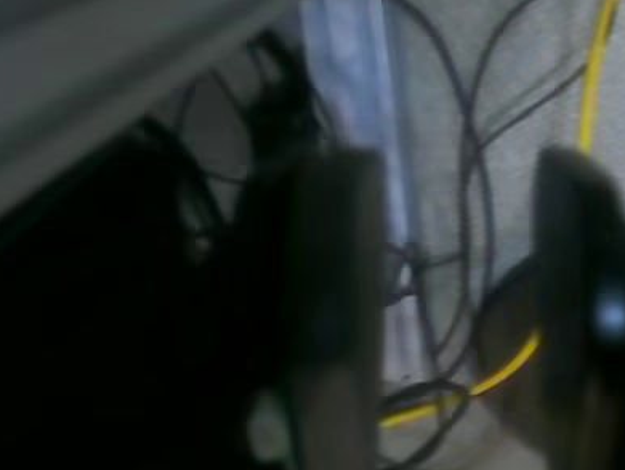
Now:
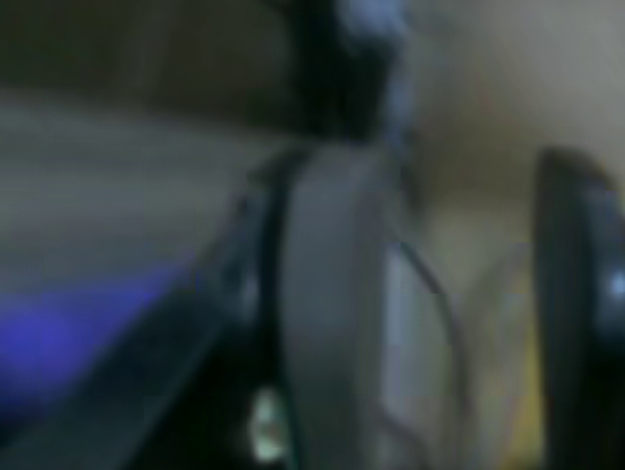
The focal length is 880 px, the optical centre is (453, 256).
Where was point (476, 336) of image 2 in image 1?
[491, 91]
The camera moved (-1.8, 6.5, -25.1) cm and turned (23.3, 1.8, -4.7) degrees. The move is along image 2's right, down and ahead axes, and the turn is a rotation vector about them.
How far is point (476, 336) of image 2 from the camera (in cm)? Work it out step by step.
Same point in image 1: (491, 91)
Lens distortion: small
Corrected for the turn = (491, 91) rotated by (-23.3, -1.8, 4.7) degrees = (462, 456)
Shift in y = 456 - 336 = 120 px
Pixels from centre = 456 - 256 = 200 px
Depth = (focal length * move down - pixels from centre * move ahead) / shift = (880 * 6.5 - 200 * (-25.1)) / 120 = (5720 - (-5020)) / 120 = 10740 / 120 = 89.5 cm
